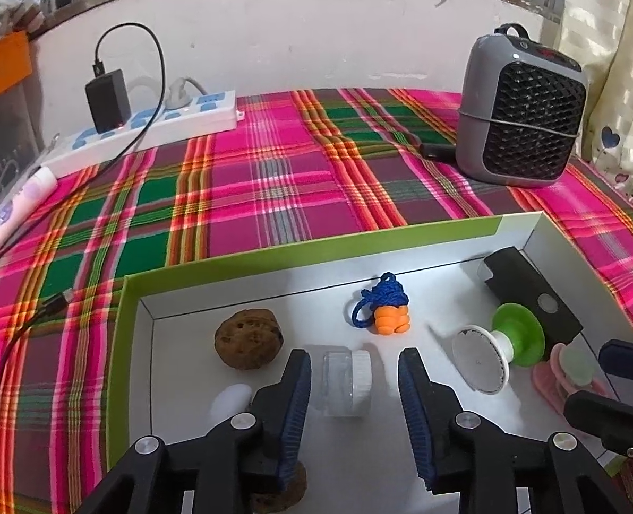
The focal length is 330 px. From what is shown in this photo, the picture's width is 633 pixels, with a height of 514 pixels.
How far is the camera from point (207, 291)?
0.15 metres

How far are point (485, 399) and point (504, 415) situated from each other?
13 mm

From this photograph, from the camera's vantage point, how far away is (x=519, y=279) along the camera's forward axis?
0.15 metres

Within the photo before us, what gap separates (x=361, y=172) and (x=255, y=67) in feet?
0.99

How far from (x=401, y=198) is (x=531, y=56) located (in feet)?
0.50

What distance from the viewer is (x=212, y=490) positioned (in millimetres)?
53

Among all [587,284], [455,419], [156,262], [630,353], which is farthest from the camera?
[156,262]

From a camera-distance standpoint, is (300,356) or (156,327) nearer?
(300,356)

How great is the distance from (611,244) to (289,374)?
0.960 ft

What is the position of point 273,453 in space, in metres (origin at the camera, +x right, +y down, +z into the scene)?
(-0.012, 0.048, 0.069)

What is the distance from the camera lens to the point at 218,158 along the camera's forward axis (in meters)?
0.28

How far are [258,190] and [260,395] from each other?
6.96 inches

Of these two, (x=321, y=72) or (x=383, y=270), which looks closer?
(x=383, y=270)

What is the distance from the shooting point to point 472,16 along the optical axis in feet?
1.30

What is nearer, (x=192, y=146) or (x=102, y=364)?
(x=102, y=364)

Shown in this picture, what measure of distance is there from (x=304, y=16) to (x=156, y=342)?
0.46 meters

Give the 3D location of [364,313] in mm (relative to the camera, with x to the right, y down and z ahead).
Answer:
(23, 27, 155)

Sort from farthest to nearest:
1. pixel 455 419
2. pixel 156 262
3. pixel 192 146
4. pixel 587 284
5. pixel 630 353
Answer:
pixel 192 146 → pixel 156 262 → pixel 587 284 → pixel 630 353 → pixel 455 419

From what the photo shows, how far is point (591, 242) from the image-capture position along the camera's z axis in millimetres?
203

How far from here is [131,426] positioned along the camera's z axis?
102 millimetres

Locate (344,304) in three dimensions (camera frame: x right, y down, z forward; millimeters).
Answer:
(14, 24, 164)

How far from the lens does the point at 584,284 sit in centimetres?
13.8

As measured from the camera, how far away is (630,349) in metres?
0.09
